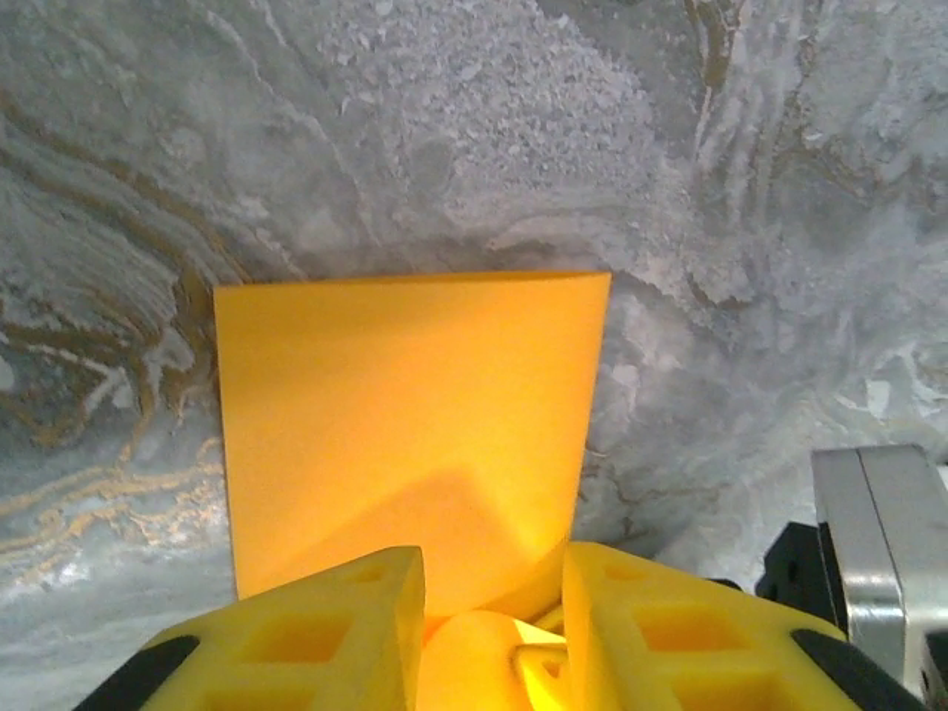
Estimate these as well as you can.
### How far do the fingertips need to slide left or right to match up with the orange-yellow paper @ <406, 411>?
2.0cm left

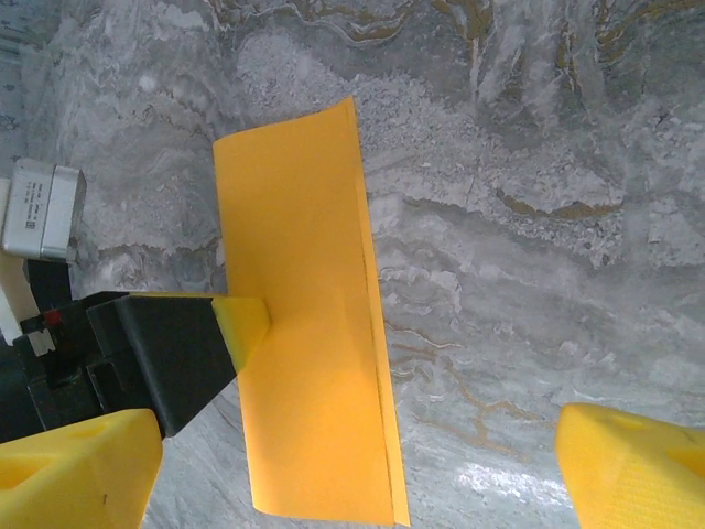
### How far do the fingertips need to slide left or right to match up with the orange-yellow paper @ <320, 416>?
1.8cm left

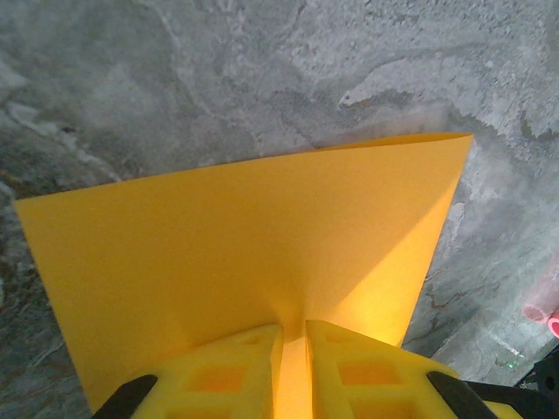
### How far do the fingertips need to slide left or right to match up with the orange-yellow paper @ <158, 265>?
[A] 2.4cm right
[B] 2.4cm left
B

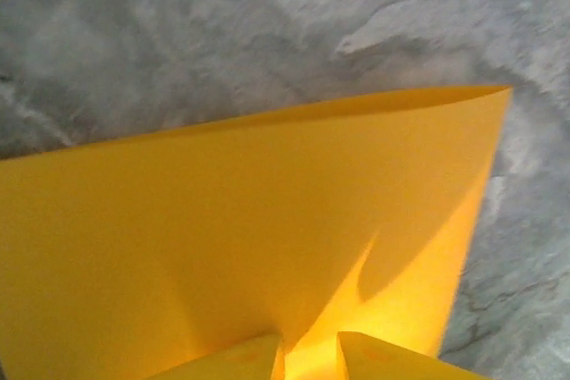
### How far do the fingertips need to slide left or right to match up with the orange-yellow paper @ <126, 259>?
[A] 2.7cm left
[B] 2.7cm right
A

